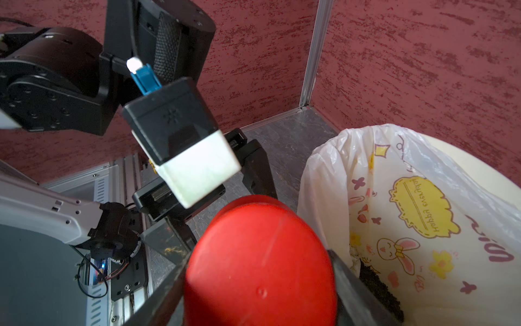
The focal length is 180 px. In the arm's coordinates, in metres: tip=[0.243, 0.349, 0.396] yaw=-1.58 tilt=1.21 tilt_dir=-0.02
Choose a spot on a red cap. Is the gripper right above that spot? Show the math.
Red cap: pixel (261, 277)
Spot straight below the gripper: (258, 264)
Gap right in the picture ≈ 0.000 m
Gap up in the picture ≈ -0.011 m
Picture right, in the arm's axes = (cos(yaw), sin(yaw)) = (cos(-1.58), sin(-1.58)) = (-0.009, -1.000)
Picture up, in the arm's axes = (-sin(yaw), cos(yaw)) = (1.000, -0.009)
Move = gap right × picture right + gap up × picture up = 0.000 × (-0.009, -1.000) + (-0.011) × (1.000, -0.009) = (-0.011, 0.000) m
New position = tip + move = (0.243, 0.349) + (-0.011, 0.000) = (0.232, 0.349) m
Distance to move = √((-0.011)² + 0.000²) = 0.011 m
Lined up (within 0.02 m)? 0.011 < 0.02, so yes
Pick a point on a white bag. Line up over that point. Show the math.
White bag: pixel (391, 203)
Spot straight below the gripper: (258, 264)
Gap right in the picture ≈ 0.224 m
Gap up in the picture ≈ 0.130 m
Picture right, in the arm's axes = (cos(yaw), sin(yaw)) = (cos(-1.58), sin(-1.58)) = (-0.009, -1.000)
Picture up, in the arm's axes = (-sin(yaw), cos(yaw)) = (1.000, -0.009)
Move = gap right × picture right + gap up × picture up = 0.224 × (-0.009, -1.000) + 0.130 × (1.000, -0.009) = (0.128, -0.225) m
New position = tip + move = (0.243, 0.349) + (0.128, -0.225) = (0.371, 0.124) m
Distance to move = √(0.128² + (-0.225)²) = 0.259 m
Lined up already (within 0.02 m)? 0.259 ≥ 0.02, so no
